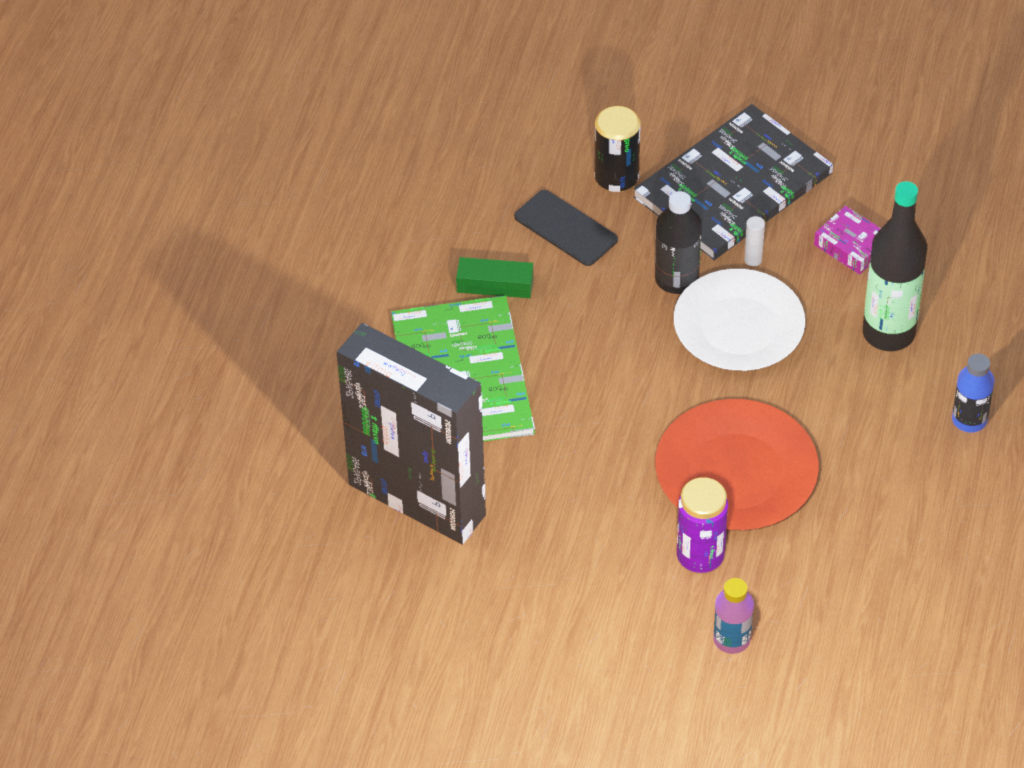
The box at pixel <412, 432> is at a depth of 4.14 metres.
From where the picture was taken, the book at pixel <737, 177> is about 4.64 metres away.
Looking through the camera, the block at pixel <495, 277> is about 4.51 metres away.
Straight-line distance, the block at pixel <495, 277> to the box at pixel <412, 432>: 0.45 metres.
